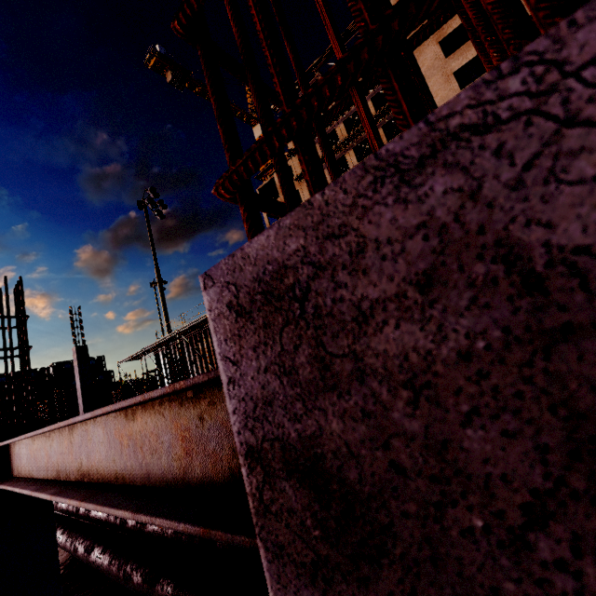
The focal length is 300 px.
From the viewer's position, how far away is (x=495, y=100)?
247 mm

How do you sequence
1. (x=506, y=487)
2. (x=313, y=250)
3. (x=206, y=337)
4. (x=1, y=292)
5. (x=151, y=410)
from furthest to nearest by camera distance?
1. (x=206, y=337)
2. (x=1, y=292)
3. (x=151, y=410)
4. (x=313, y=250)
5. (x=506, y=487)

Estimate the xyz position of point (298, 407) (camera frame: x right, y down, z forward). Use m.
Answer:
(0.00, 0.14, 0.38)

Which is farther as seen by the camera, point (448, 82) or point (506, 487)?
point (448, 82)

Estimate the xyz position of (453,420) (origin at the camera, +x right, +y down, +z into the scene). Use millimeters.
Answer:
(141, 111, 270)

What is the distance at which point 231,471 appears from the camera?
2.93 feet

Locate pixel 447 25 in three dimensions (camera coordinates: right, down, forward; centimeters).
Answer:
(1520, -2771, 3031)

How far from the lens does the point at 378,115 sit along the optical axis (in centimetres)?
3388

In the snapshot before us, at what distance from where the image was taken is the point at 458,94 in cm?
26

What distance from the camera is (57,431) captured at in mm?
2055

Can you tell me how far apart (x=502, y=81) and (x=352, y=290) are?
8.6 inches

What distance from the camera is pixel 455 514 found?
0.27 m

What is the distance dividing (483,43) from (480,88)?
48cm

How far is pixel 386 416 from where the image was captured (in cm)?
31

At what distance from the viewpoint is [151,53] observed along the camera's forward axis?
4606 cm

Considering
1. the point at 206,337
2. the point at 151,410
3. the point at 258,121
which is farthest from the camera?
the point at 258,121

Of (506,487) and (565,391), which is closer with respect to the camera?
(565,391)

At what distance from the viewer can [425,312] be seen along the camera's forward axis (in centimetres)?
28

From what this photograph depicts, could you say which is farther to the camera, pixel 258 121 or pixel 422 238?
pixel 258 121

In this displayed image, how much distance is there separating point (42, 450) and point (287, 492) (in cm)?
291

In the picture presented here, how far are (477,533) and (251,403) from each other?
288 mm

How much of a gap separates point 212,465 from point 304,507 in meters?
0.69

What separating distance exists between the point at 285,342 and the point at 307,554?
27 cm
